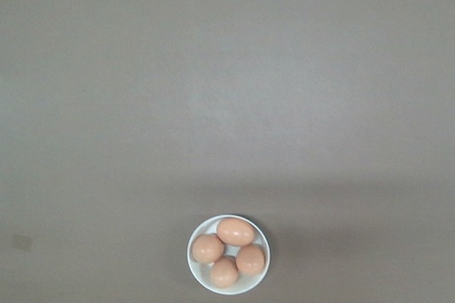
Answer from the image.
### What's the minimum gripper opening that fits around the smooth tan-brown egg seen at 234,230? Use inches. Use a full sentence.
A grasp on the smooth tan-brown egg seen at 234,230 requires a jaw opening of about 2.1 in.

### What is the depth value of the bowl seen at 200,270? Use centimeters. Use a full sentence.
From the lens, the bowl seen at 200,270 is about 55.1 cm away.

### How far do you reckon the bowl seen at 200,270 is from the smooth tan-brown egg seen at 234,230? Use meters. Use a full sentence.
The bowl seen at 200,270 and the smooth tan-brown egg seen at 234,230 sit about 0.083 m from each other.

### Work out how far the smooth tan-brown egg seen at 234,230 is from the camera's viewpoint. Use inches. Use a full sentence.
The depth of the smooth tan-brown egg seen at 234,230 is 21.0 in.

